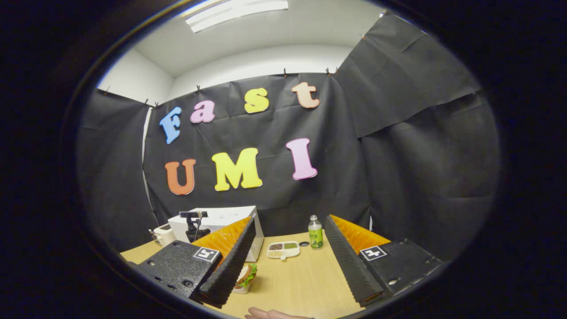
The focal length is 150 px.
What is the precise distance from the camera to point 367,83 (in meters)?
0.643

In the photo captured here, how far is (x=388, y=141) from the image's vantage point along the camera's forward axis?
0.602 m

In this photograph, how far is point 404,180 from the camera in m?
0.514

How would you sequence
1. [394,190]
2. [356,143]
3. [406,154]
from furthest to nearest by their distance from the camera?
[356,143]
[394,190]
[406,154]

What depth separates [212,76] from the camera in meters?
1.006

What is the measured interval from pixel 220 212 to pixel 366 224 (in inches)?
38.62

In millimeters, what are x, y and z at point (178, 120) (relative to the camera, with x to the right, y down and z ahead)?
(-882, -393, 865)

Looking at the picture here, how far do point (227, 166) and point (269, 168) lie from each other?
0.941 feet

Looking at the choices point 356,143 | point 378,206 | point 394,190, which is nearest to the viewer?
point 394,190

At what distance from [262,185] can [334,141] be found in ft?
1.888

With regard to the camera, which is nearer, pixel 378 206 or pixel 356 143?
pixel 378 206

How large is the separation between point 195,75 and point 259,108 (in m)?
1.013

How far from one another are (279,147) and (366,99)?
67.6 cm

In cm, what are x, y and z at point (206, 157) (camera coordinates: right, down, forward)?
(-56.8, -3.7, 90.0)

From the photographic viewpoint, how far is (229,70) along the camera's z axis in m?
1.037

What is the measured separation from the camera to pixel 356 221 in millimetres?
826

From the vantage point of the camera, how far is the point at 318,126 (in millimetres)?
897

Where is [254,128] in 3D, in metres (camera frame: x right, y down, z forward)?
(-0.217, -0.263, 0.929)

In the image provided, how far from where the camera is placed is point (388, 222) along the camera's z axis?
607 mm

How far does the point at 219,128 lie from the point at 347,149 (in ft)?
2.970

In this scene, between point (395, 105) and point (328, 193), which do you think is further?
point (328, 193)

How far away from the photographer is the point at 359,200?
83.5 centimetres
